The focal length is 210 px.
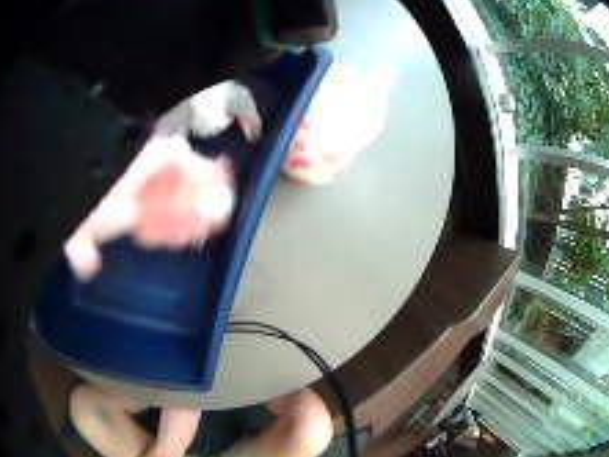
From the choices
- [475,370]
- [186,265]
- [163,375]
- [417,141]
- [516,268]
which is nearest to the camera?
[163,375]

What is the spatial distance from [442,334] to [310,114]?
944 millimetres

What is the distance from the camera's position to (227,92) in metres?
0.201

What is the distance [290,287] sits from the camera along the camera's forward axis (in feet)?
1.058

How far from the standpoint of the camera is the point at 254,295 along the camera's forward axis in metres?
0.303

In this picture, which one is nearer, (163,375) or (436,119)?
(163,375)

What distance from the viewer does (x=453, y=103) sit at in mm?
883

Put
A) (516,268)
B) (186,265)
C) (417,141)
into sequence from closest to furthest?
(186,265) < (417,141) < (516,268)

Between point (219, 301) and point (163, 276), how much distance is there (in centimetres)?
11.4

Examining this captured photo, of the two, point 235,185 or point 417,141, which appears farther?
point 417,141

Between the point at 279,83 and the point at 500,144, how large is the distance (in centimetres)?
116.4

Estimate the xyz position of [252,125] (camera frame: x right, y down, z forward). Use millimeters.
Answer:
(-60, -116, 221)

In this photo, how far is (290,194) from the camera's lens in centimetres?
29.0

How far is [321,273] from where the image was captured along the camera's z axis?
33.6 cm

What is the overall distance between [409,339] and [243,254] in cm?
88.6

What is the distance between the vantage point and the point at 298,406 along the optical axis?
377 millimetres

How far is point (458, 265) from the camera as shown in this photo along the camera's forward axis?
0.971 metres

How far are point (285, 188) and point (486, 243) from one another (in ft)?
4.529

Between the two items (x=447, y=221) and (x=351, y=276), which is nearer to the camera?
(x=351, y=276)

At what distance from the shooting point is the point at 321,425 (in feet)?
1.103

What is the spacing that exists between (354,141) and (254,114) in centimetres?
11.5

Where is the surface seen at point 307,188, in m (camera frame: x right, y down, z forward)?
(0.003, -0.057, 0.297)

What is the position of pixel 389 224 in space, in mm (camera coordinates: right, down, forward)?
(157, -10, 365)
